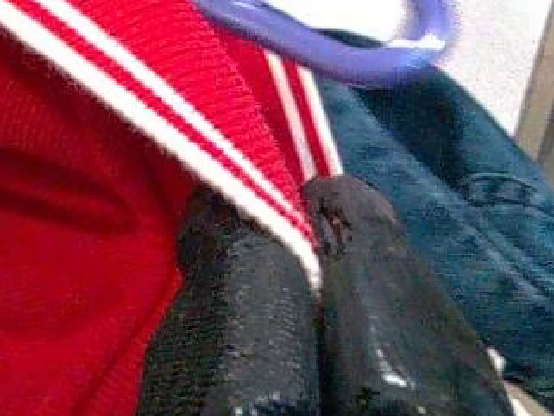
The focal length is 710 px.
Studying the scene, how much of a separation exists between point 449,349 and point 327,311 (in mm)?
12

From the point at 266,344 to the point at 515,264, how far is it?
0.124 m

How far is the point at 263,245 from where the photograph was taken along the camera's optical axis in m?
0.072

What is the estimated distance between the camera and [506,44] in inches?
12.29

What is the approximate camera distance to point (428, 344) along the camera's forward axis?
0.211 feet

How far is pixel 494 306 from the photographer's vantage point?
0.555ft

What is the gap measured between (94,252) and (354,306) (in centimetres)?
6.5

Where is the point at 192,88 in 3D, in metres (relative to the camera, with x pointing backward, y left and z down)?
(-0.076, 0.009, -0.013)

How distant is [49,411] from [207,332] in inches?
3.05

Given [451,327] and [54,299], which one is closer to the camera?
[451,327]

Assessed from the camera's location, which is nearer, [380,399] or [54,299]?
[380,399]

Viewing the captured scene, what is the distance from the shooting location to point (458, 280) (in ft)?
0.574

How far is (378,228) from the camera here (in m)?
0.077

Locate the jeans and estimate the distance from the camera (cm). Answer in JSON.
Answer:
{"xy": [549, 297], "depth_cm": 16.8}

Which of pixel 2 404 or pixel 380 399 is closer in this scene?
pixel 380 399

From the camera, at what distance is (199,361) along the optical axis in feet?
0.203

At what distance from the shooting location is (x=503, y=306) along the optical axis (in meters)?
0.169

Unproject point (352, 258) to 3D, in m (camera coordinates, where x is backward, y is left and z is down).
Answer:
(-0.072, -0.008, 0.005)
